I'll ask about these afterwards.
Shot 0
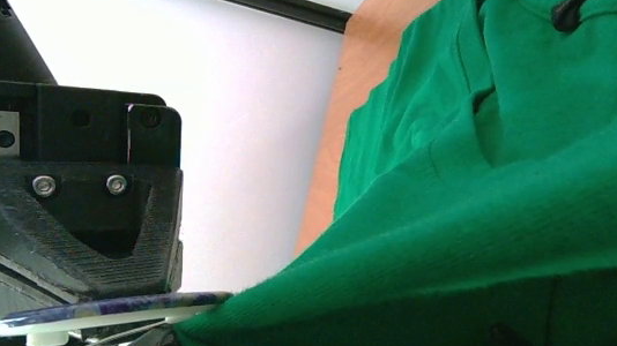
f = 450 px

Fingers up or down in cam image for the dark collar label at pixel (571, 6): Up.
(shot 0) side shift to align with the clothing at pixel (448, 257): 0.7 inches right.
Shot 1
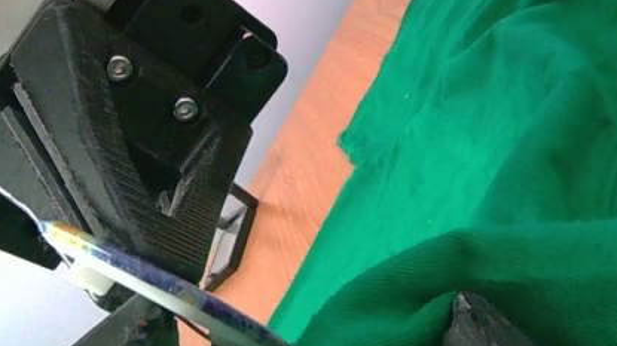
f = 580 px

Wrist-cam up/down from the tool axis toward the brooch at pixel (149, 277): Up.
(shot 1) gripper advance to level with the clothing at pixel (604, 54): 4.5 inches.
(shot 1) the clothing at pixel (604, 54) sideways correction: 3.9 inches right.
